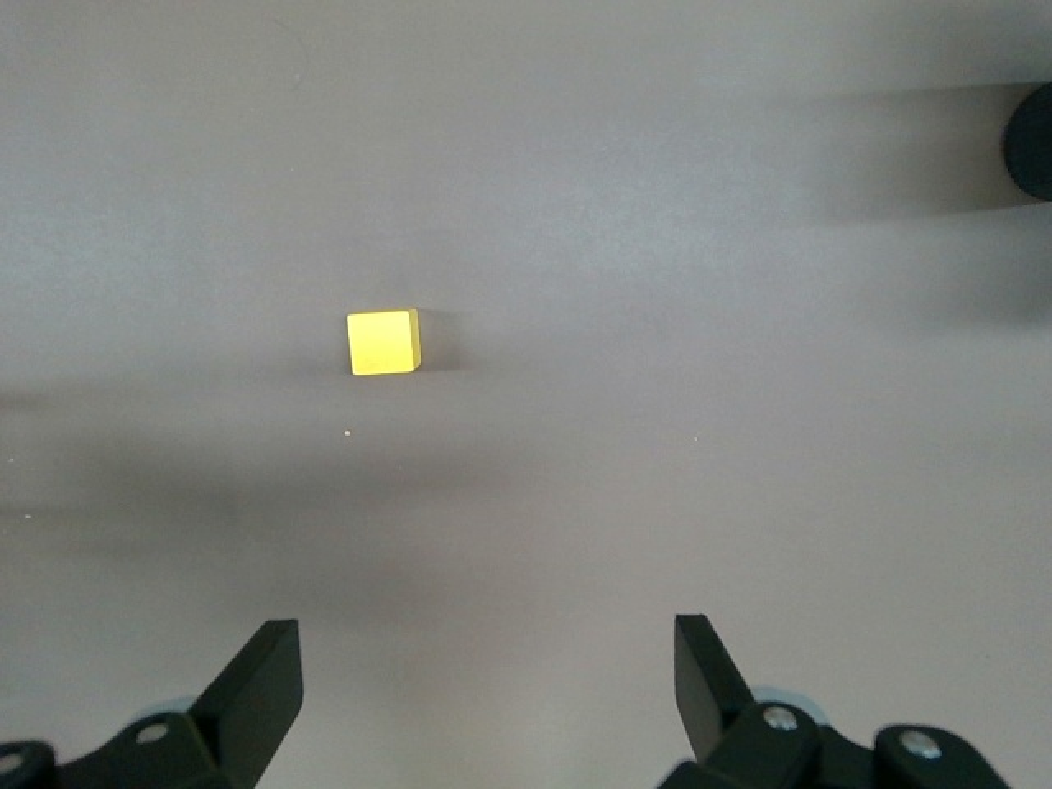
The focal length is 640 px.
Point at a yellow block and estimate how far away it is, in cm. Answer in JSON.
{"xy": [385, 337], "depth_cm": 50.1}
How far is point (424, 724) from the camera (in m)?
0.624
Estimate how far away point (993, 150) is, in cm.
52.3
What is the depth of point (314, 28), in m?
0.517
